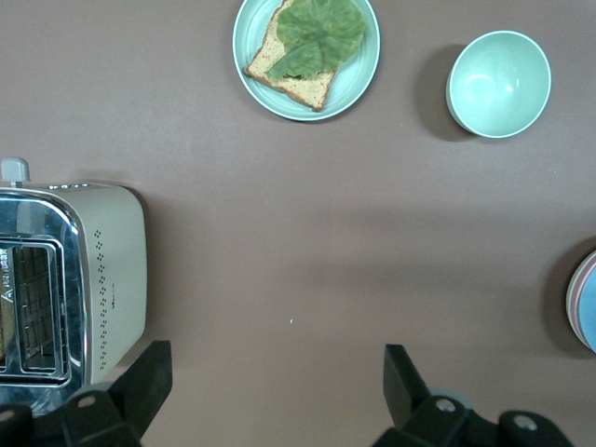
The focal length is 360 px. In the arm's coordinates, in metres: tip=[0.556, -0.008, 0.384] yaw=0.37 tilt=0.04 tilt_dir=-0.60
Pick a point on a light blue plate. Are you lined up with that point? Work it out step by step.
Light blue plate: pixel (355, 74)
Going straight down, the gripper lands at: (288, 238)
Offset right in the picture ≈ 0.097 m
Offset up in the picture ≈ 0.231 m
Picture right, in the arm's axes = (cos(yaw), sin(yaw)) = (cos(0.37), sin(0.37)) = (0.932, 0.362)
Picture up, in the arm's axes = (-sin(yaw), cos(yaw)) = (-0.362, 0.932)
Move = offset right × picture right + offset up × picture up = 0.097 × (0.932, 0.362) + 0.231 × (-0.362, 0.932) = (0.007, 0.250) m
New position = tip + move = (0.556, -0.008) + (0.007, 0.250) = (0.563, 0.242) m
Distance to move = √(0.007² + 0.250²) = 0.250 m
Lined up (within 0.02 m)? 0.250 ≥ 0.02, so no
